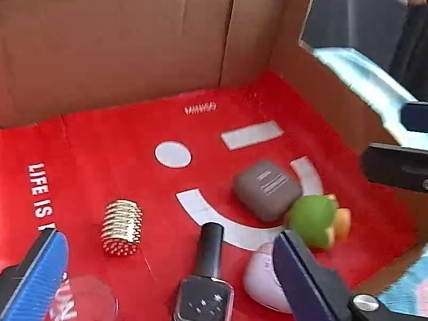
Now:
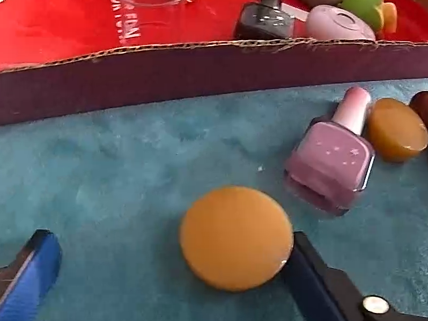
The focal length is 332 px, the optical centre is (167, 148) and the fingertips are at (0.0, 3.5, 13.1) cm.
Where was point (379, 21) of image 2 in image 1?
[329, 240]
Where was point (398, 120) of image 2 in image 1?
out of view
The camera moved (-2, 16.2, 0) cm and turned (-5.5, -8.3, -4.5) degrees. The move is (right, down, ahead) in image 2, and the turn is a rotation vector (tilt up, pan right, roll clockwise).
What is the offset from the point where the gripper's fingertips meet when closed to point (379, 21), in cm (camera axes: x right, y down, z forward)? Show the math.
Match in image 1: (329, 240)
Lens distortion: too large to triangulate
Depth by eye ≈ 21.0 cm
Right of the camera ≈ 16.9 cm
Down from the camera ≈ -10.1 cm
From the fingertips = (right, down, depth) - fingertips = (16.9, -10.1, 21.0) - (0.0, 3.5, 13.1) = (16.9, -13.6, 7.9) cm
If I closed now, would that point be between the fingertips? no
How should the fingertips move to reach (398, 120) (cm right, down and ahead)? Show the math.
Match in image 1: out of view, so can't triangulate
Depth by eye ≈ 15.2 cm
Right of the camera ≈ 12.9 cm
Down from the camera ≈ -1.6 cm
From the fingertips = (right, down, depth) - fingertips = (12.9, -1.6, 15.2) - (0.0, 3.5, 13.1) = (12.9, -5.1, 2.1) cm
If I closed now, would that point be between the fingertips? no
